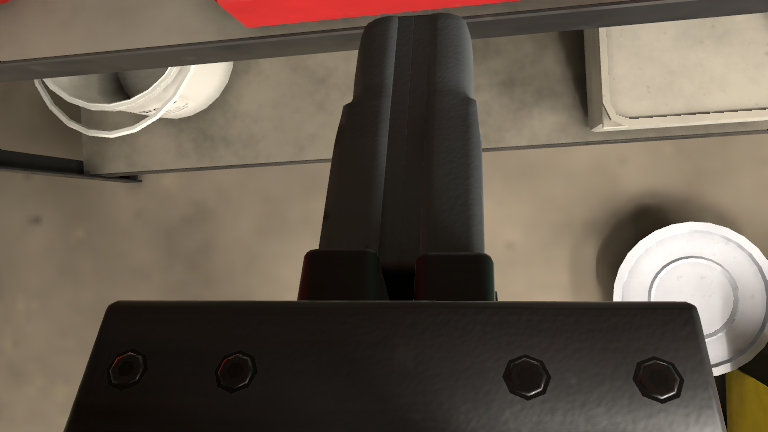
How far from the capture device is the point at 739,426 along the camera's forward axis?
103.1 centimetres

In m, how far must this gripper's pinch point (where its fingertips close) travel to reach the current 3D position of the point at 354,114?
0.029

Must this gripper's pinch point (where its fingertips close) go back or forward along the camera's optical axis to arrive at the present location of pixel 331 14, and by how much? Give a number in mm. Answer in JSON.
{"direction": "forward", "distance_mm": 202}

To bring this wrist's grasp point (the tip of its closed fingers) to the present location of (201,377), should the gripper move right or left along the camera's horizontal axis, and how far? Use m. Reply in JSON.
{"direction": "left", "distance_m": 0.027}

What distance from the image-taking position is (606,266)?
1116 millimetres

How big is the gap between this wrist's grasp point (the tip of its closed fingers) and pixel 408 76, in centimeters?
1.9

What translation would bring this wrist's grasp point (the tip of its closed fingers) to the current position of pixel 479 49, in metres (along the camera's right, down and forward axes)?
(0.144, -0.230, 0.878)

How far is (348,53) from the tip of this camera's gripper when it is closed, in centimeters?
94.1

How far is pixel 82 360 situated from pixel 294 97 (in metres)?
0.695

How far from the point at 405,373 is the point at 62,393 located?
1.405 meters

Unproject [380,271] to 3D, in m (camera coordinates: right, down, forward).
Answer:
(0.000, 0.008, 0.088)

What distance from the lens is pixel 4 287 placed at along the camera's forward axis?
4.226 ft

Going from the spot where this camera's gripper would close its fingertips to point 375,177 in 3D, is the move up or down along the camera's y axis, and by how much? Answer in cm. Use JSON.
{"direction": "down", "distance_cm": 2.7}

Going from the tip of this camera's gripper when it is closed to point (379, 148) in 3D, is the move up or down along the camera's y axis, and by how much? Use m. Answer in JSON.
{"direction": "down", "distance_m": 0.023}

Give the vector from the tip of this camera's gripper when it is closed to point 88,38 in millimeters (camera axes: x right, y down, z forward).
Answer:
(-176, -69, 239)

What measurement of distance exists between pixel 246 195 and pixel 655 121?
75.0 cm

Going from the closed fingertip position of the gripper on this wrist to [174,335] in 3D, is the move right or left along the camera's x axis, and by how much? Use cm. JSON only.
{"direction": "left", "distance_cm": 3.1}

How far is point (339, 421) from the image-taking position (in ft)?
0.216

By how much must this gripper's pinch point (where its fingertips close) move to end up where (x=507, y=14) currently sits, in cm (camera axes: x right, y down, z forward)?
(5.7, -7.1, 20.4)

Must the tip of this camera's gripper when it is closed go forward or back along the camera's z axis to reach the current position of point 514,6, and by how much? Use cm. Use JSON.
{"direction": "forward", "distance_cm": 20.4}
